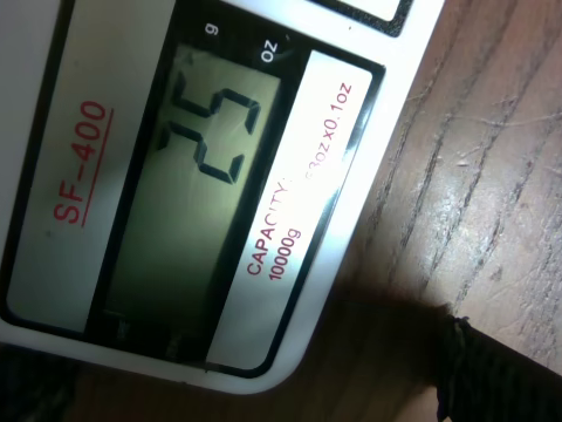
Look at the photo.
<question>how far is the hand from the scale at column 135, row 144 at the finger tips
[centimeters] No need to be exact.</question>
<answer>6 cm</answer>
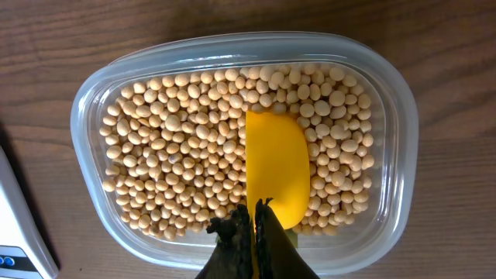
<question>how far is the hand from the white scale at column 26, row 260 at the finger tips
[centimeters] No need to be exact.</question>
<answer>29 cm</answer>
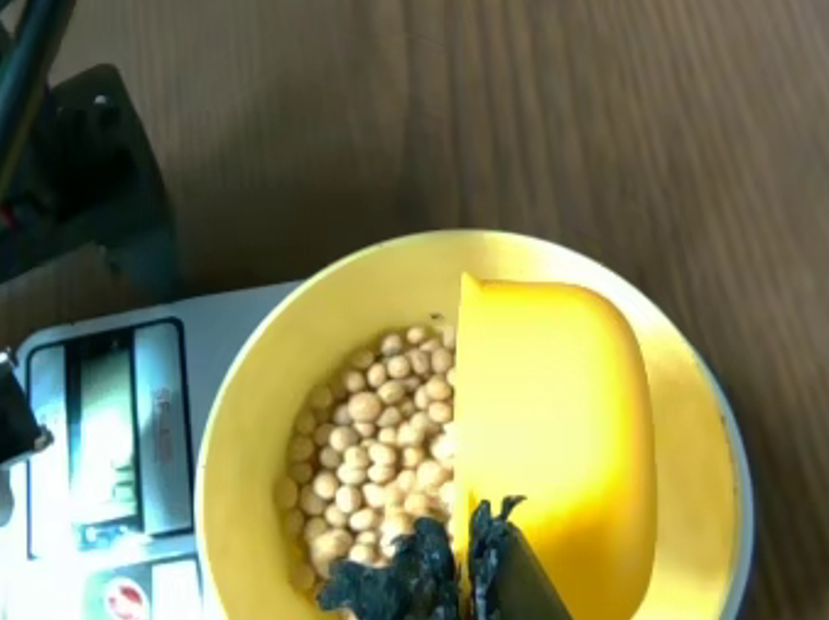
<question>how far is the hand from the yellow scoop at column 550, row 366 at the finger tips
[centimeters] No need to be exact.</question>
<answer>4 cm</answer>
